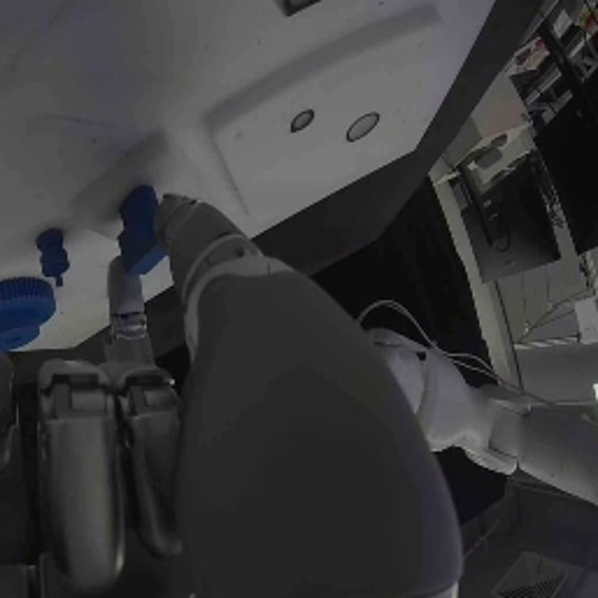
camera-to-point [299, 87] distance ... 121 mm
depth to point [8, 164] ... 69 mm
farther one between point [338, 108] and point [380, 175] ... point [380, 175]
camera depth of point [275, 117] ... 130 mm
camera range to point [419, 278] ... 1415 mm
